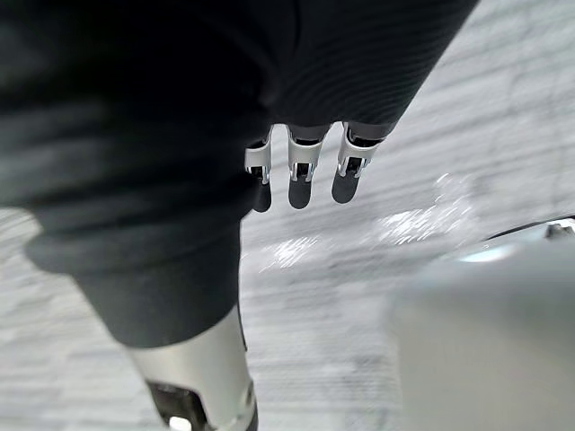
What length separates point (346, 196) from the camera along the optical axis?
0.182 meters

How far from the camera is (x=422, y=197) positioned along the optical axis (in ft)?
1.694

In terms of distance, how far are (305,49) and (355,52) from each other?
0.43 inches

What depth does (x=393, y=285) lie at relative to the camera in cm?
50.6

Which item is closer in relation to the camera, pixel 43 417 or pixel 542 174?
pixel 542 174

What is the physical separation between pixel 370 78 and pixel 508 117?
0.595 meters

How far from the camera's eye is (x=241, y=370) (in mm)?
75

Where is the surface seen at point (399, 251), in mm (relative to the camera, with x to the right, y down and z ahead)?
(224, 48, 514)

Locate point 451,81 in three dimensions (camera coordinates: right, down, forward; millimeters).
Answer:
(337, -288, 536)

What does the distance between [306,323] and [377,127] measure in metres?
0.502

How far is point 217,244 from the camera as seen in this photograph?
0.201ft

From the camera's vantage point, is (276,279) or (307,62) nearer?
(307,62)

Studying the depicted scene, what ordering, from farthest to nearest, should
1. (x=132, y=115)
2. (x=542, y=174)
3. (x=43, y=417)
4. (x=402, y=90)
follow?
(x=43, y=417), (x=542, y=174), (x=402, y=90), (x=132, y=115)

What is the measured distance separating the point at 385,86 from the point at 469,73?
62.5cm

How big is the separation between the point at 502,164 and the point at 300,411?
0.587 meters

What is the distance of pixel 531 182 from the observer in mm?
457

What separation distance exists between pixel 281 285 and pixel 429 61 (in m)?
0.545

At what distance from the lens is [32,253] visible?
2.17 inches

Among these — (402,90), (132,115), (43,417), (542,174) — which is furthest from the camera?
(43,417)

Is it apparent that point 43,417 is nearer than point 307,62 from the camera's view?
No

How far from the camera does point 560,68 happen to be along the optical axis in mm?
470

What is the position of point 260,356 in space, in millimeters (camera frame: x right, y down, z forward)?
(-42, 273, 571)

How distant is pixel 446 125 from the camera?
524 mm
